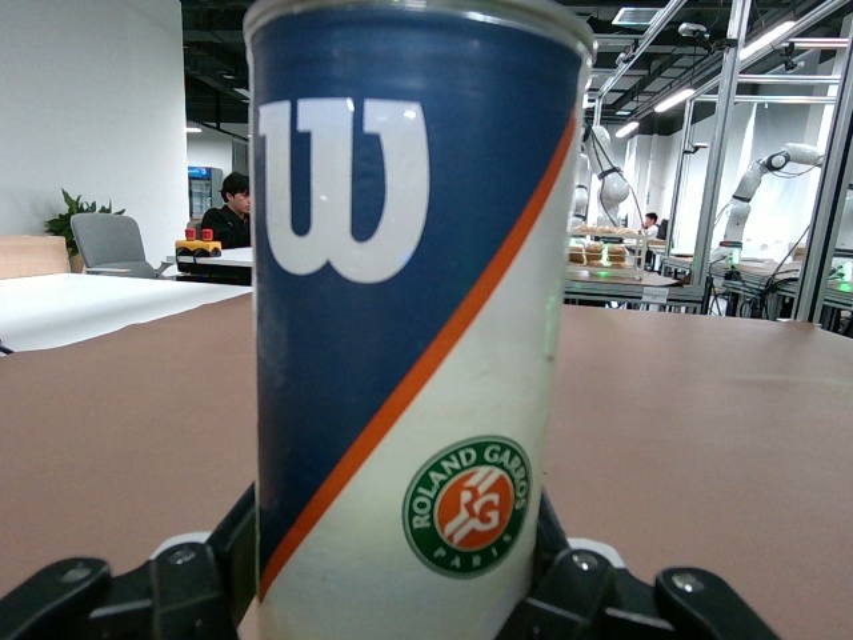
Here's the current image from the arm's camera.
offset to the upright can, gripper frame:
0.01 m right, 0.07 m up, 0.07 m back
